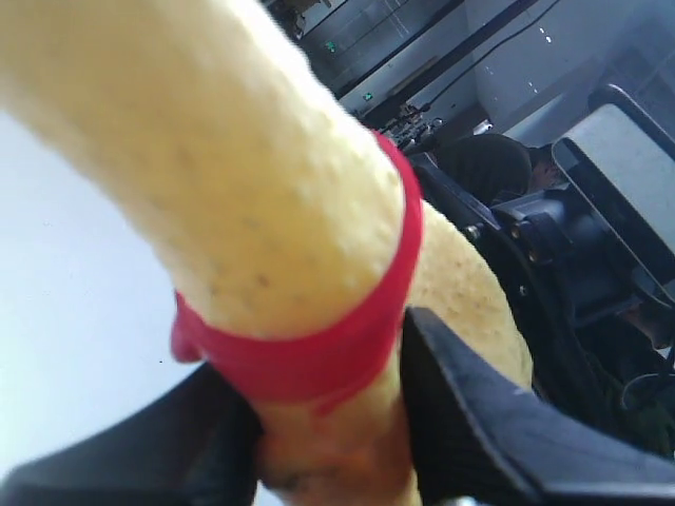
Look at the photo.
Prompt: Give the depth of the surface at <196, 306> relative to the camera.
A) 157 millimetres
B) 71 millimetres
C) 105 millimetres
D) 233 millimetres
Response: B)

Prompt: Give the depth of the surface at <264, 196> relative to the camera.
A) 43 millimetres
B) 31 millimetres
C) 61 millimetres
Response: C)

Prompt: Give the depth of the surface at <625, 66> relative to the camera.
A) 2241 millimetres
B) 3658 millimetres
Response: B)

